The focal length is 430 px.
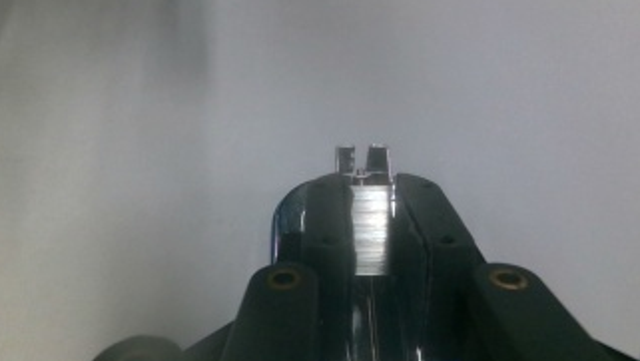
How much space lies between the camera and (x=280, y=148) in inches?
6.74

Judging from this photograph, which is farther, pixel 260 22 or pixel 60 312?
pixel 260 22

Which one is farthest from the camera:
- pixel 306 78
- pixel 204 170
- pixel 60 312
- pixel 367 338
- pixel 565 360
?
pixel 306 78

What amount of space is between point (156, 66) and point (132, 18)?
0.122 ft

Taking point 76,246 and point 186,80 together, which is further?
point 186,80

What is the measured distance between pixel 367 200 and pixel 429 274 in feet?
0.085

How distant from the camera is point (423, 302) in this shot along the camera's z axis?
7.5cm

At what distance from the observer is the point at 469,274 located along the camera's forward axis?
7.1cm

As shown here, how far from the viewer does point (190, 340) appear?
13.5 cm

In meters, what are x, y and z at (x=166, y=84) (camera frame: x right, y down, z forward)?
(-0.067, -0.042, 0.190)

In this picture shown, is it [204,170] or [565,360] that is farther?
[204,170]

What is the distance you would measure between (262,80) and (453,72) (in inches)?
3.31

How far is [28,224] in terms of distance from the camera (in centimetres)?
15.7

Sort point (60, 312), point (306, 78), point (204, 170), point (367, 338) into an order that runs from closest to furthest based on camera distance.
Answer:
point (367, 338), point (60, 312), point (204, 170), point (306, 78)

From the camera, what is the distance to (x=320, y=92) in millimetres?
186

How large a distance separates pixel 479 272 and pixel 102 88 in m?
0.179

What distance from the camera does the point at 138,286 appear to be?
14.4cm

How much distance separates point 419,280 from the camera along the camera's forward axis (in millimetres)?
76

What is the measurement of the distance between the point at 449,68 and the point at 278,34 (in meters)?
0.081

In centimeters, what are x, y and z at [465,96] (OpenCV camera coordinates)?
(6.2, -3.5, 18.2)

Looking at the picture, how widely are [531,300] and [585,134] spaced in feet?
0.445

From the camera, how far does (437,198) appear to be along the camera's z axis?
0.089m

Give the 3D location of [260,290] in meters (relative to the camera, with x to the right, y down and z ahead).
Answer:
(-0.009, 0.017, 0.068)
